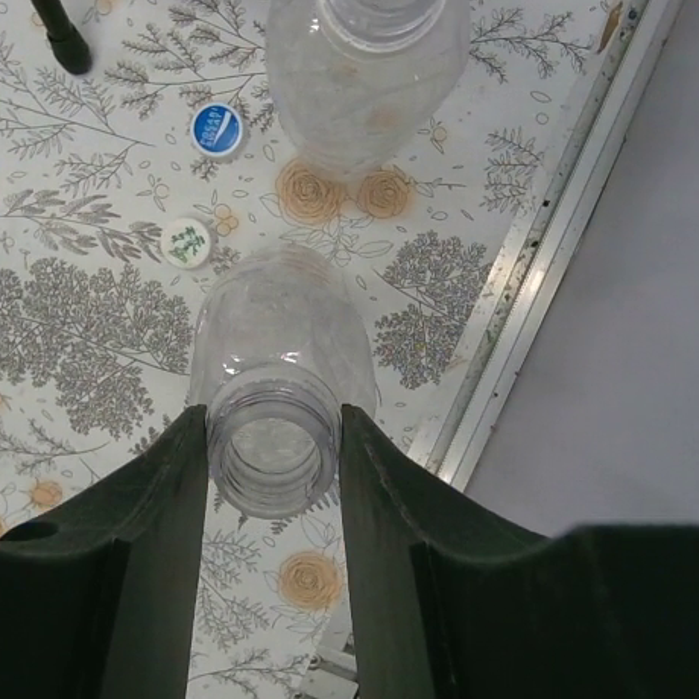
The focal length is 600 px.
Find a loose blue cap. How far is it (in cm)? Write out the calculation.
Location: (216, 129)
Edge pixels: (217, 104), (217, 157)
Size in the image = 157 - 104 = 53 px
Real size: about 2.8 cm
Distance from the camera = focal length * real size / size in the image = 600 * 2.8 / 53 = 31.7 cm
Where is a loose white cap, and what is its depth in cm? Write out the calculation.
Location: (187, 243)
Edge pixels: (160, 243), (211, 243)
Size in the image = 211 - 160 = 51 px
Real size: about 2.9 cm
Distance from the camera = focal length * real size / size in the image = 600 * 2.9 / 51 = 34.1 cm
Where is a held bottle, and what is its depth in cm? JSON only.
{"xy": [281, 336], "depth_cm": 15.5}
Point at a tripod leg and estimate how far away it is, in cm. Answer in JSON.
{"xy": [55, 15], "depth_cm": 29.2}
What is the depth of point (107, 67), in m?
0.332
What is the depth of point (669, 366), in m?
0.240
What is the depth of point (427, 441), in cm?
35.7
